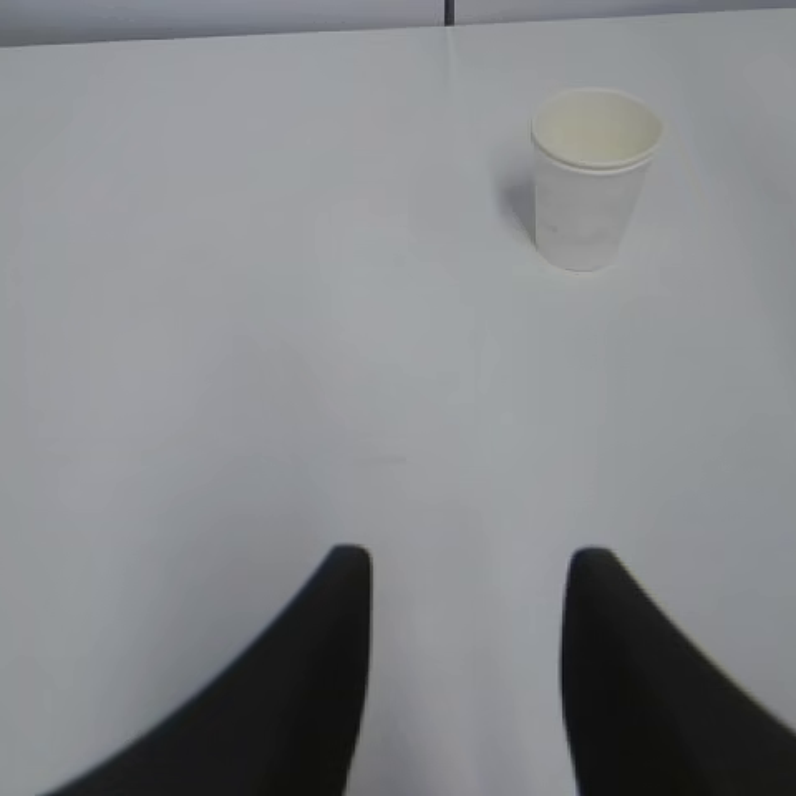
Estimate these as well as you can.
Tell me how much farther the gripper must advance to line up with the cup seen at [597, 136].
Approx. 392 mm.
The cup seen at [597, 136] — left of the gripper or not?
No.
